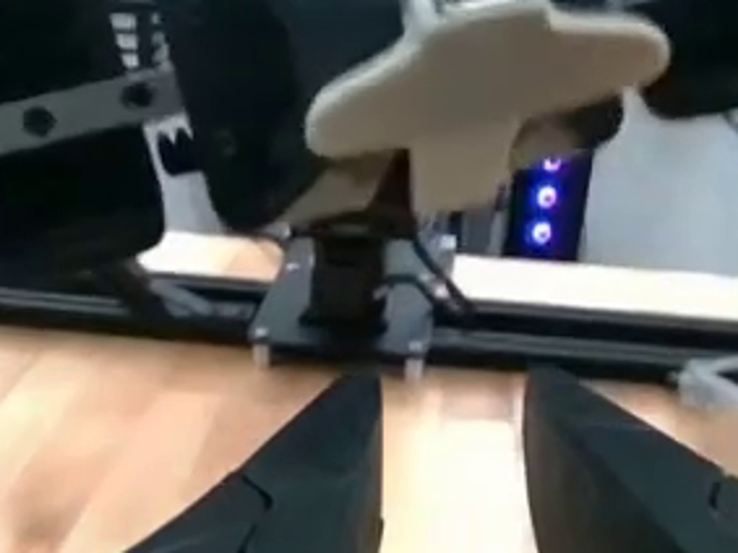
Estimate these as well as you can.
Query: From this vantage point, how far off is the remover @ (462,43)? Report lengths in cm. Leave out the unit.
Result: 11.7
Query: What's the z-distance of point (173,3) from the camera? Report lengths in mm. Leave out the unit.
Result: 163
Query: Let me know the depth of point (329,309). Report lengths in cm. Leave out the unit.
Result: 60.9
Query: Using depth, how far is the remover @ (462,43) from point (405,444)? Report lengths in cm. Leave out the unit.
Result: 42.8
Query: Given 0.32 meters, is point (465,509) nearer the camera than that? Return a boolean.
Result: False
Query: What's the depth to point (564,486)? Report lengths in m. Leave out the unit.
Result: 0.088
